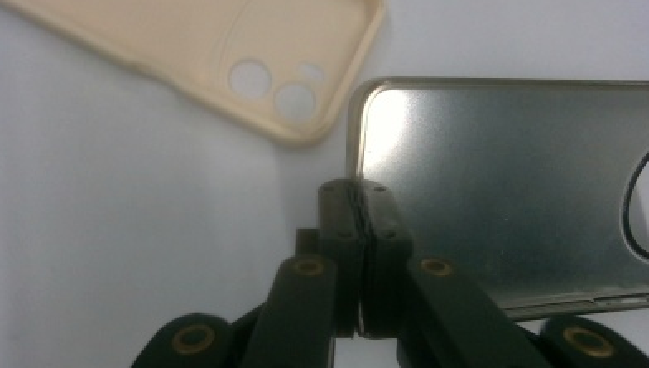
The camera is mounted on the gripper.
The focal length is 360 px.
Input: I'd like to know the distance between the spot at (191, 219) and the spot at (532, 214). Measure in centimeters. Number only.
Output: 13.3
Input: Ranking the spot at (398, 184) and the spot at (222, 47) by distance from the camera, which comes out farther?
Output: spot at (222, 47)
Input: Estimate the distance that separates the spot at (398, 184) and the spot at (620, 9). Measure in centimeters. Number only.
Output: 16.8
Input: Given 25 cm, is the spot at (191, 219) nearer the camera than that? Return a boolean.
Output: true
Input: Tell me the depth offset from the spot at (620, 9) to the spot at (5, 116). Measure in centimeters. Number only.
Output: -5.1
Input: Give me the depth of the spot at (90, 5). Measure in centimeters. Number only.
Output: 14.5
